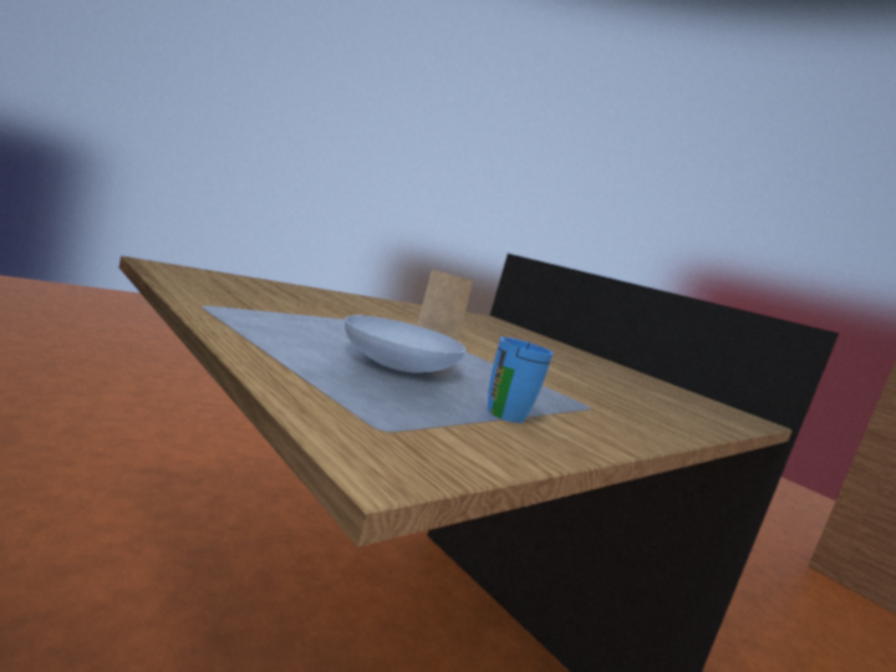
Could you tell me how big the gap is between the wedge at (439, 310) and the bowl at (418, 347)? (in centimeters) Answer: 3.4 centimeters.
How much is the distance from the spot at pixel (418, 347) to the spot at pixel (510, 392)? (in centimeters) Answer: 24.8 centimeters.
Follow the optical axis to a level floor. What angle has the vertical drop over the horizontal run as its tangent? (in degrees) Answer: 9 deg.
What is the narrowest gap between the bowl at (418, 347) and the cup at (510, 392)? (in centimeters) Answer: 7.0 centimeters.
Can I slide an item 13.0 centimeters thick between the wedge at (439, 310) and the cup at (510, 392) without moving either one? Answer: Yes.
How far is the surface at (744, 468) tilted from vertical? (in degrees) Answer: 0 deg.
